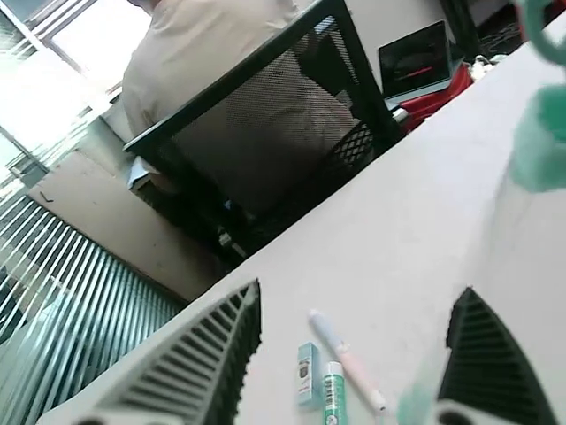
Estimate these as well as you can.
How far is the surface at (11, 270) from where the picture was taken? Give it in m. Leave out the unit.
0.876

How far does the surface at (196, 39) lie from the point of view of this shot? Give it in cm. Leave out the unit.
85.2

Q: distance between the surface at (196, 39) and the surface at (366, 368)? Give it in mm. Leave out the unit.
759

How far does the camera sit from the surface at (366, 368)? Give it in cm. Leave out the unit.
34.4

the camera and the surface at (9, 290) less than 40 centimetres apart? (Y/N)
N

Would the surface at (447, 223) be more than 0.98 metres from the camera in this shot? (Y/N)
N

